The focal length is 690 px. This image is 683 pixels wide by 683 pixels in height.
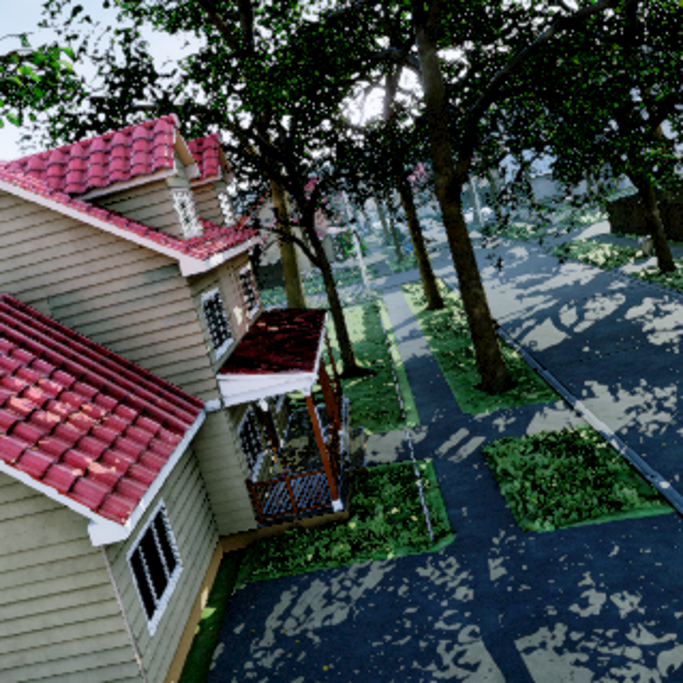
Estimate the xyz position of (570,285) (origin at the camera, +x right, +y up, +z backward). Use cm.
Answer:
(1098, 278, -3408)

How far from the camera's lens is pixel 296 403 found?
24.9 meters

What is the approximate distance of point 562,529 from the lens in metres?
13.2

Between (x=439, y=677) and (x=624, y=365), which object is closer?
(x=439, y=677)

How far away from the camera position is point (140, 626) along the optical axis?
10300mm

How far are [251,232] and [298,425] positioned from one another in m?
6.10

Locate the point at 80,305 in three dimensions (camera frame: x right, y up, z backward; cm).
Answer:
(-554, 78, -1405)

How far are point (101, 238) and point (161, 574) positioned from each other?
669 centimetres

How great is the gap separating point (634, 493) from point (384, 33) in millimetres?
27163

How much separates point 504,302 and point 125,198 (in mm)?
23573

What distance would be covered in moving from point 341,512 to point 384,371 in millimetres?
12040

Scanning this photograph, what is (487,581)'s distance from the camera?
12.2 m

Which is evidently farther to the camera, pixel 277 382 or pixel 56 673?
pixel 277 382

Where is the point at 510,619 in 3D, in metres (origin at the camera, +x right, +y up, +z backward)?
(2.56, -4.28, -11.08)

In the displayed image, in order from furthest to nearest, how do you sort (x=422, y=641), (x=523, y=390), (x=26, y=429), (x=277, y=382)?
(x=523, y=390)
(x=277, y=382)
(x=422, y=641)
(x=26, y=429)

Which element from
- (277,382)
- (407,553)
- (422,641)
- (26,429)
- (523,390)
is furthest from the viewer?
(523,390)

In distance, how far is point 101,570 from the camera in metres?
9.80

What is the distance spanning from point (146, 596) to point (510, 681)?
217 inches

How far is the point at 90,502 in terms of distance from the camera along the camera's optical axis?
9329 millimetres

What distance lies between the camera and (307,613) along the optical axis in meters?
12.2

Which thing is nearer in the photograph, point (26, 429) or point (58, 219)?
point (26, 429)

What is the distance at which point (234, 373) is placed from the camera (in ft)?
47.1

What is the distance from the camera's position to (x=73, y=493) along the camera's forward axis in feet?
30.6
